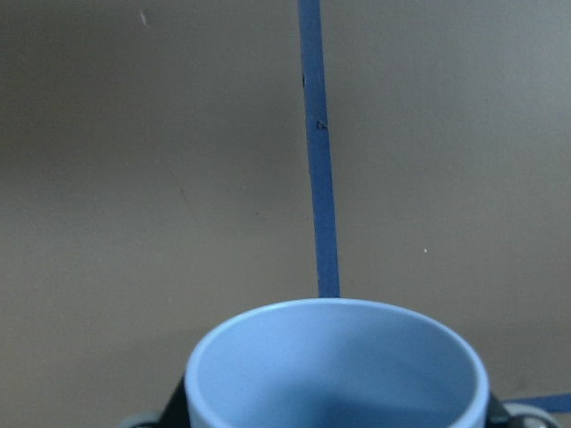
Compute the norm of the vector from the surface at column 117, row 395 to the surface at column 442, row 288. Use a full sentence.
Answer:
The surface at column 442, row 288 lies at a distance from the surface at column 117, row 395 of about 6.2 in.
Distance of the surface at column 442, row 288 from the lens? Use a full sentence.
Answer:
The camera depth at the surface at column 442, row 288 is 8.0 in.
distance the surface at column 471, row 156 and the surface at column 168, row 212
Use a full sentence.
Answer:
Measured point to point, the surface at column 471, row 156 and the surface at column 168, row 212 are 5.6 in apart.
